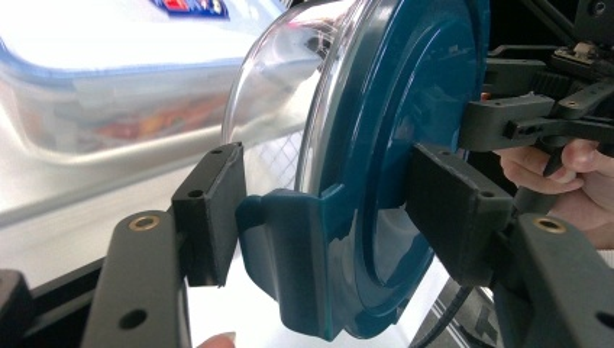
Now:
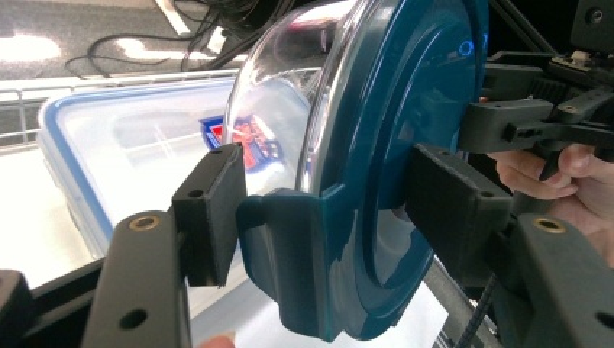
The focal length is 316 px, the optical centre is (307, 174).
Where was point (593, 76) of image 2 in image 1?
moved
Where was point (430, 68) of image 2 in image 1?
moved
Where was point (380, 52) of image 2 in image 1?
moved
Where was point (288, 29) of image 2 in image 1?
moved
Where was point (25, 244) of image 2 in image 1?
out of view
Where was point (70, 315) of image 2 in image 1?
on the gripper
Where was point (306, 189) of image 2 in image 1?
moved
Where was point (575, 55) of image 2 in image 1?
moved
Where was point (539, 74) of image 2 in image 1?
moved
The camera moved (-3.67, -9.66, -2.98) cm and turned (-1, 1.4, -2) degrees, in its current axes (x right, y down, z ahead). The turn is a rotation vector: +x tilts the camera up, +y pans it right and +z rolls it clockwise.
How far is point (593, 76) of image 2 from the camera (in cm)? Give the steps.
Match in image 1: it moved, so can't triangulate
Estimated depth ≈ 18.1 cm
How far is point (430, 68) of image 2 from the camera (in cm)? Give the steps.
Match in image 1: it moved, so can't triangulate
Estimated depth ≈ 10.7 cm
